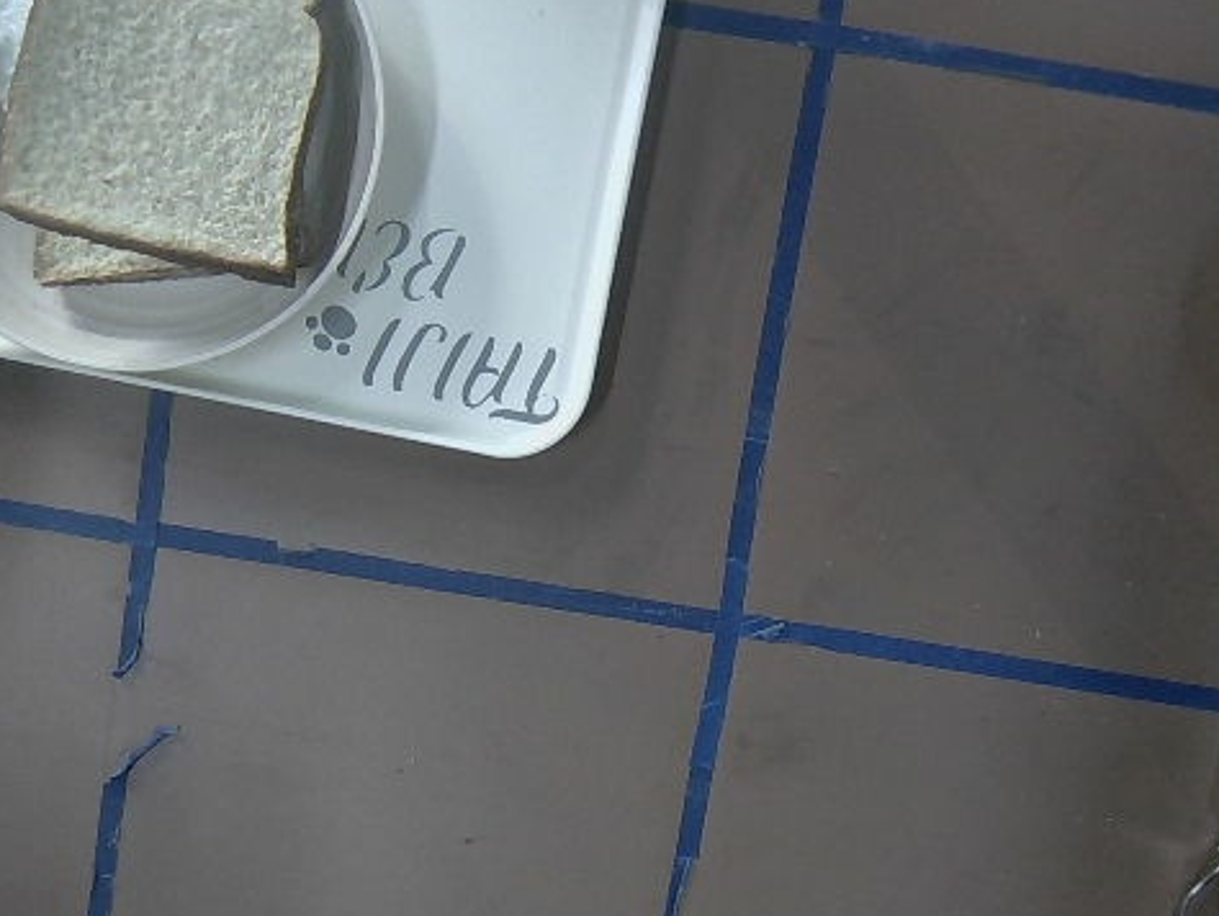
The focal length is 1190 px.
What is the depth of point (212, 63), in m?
0.44
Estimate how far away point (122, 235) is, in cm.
43.4
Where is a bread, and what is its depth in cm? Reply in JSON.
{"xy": [168, 88], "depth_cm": 43.4}
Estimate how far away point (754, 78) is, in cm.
47.6
